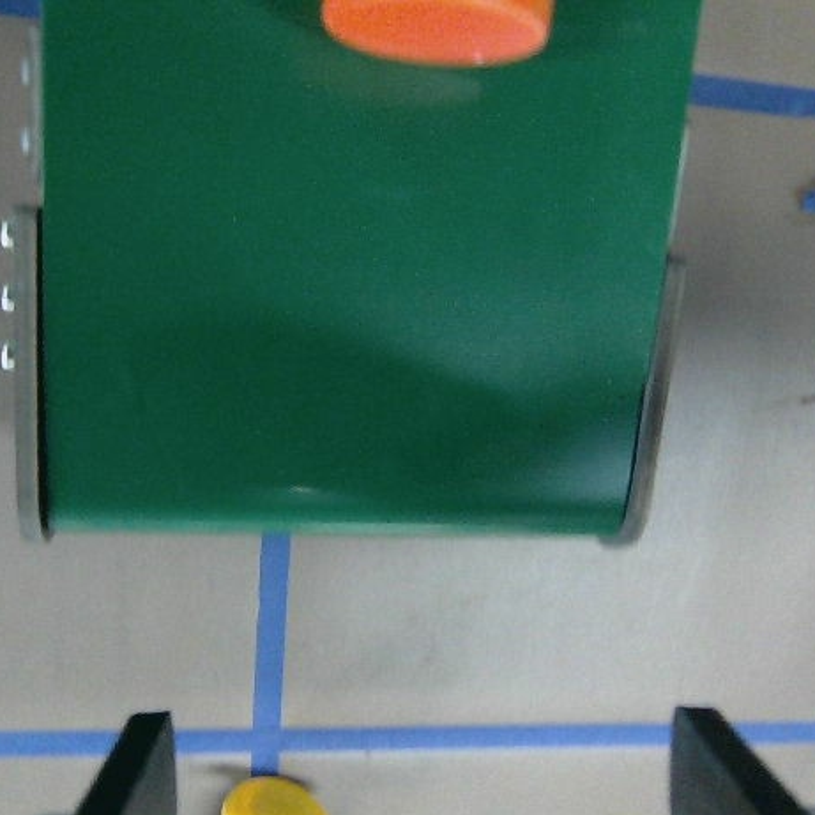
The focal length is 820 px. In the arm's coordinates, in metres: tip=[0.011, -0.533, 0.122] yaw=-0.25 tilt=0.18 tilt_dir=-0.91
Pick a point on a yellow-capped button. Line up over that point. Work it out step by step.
Yellow-capped button: pixel (266, 812)
Spot straight below the gripper: (344, 513)
Gap right in the picture: about -0.032 m
Gap up in the picture: about -0.102 m
Picture right, in the arm's axes = (cos(yaw), sin(yaw)) = (cos(-0.25), sin(-0.25)) = (0.969, -0.247)
Picture up, in the arm's axes = (-sin(yaw), cos(yaw)) = (0.247, 0.969)
Move = gap right * picture right + gap up * picture up = -0.032 * (0.969, -0.247) + (-0.102) * (0.247, 0.969) = (-0.056, -0.091) m
Target = tip + move = (0.011, -0.533) + (-0.056, -0.091) = (-0.045, -0.624) m
Length of the move = sqrt((-0.056)^2 + (-0.091)^2) = 0.107 m
Lined up before moving (within 0.02 m)? 0.107 >= 0.02, so no
